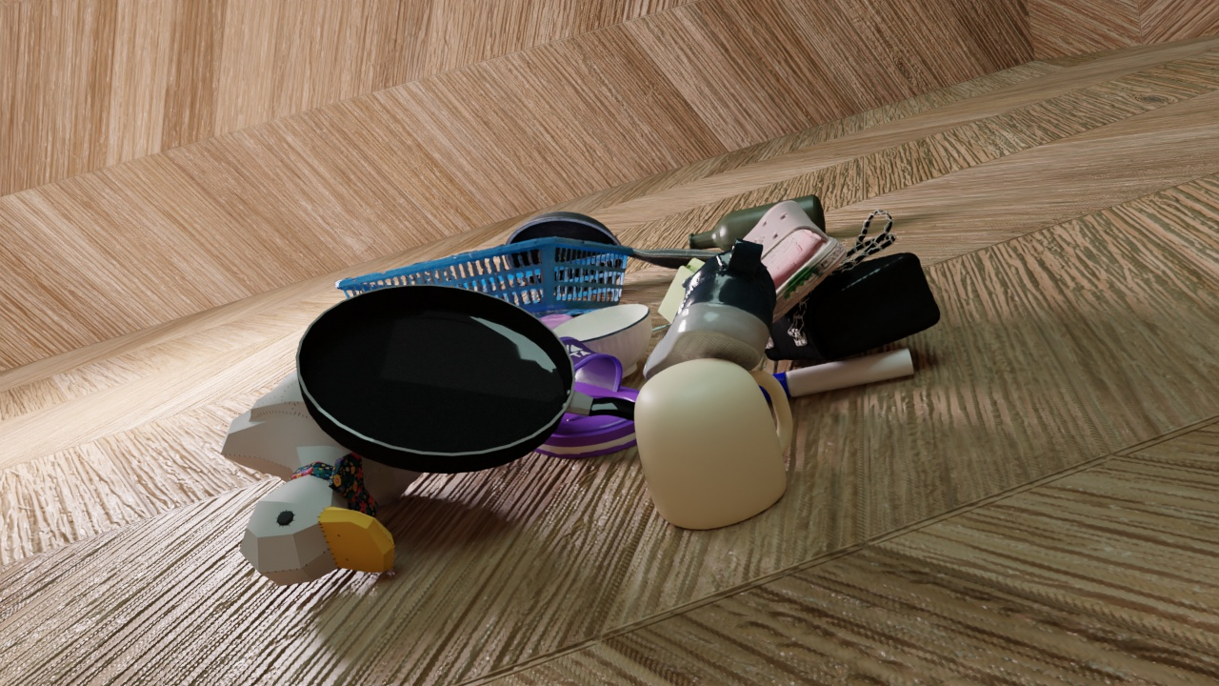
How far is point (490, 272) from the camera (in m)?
1.20
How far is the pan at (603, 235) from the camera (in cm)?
133.7
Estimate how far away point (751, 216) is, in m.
1.31
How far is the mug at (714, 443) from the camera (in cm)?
61.9
